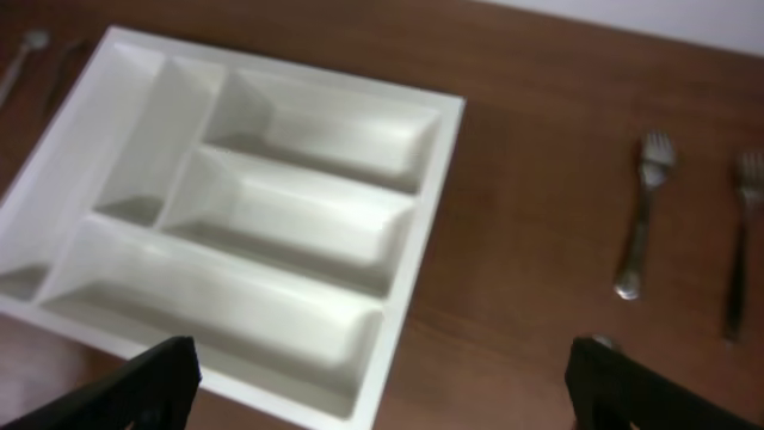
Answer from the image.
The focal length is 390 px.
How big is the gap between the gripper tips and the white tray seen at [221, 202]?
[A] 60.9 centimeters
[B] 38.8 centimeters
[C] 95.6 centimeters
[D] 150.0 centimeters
[B] 38.8 centimeters
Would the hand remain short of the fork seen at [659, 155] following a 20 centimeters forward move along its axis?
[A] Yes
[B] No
[A] Yes
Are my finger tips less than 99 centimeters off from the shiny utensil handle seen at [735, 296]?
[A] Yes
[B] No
[A] Yes
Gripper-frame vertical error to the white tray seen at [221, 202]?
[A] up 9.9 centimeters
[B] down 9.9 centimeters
[B] down 9.9 centimeters
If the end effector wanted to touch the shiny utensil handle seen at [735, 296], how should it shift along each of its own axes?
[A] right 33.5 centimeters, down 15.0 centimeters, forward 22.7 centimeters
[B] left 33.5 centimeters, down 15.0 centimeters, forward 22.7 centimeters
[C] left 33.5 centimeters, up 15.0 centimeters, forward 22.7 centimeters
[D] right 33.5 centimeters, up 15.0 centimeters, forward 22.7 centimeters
[A] right 33.5 centimeters, down 15.0 centimeters, forward 22.7 centimeters
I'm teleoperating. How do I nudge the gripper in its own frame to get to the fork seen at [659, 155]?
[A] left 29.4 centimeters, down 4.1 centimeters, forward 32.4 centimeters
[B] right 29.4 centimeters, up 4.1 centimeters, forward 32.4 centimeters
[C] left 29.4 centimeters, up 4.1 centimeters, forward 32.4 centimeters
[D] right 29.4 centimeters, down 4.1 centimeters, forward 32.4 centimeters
[D] right 29.4 centimeters, down 4.1 centimeters, forward 32.4 centimeters
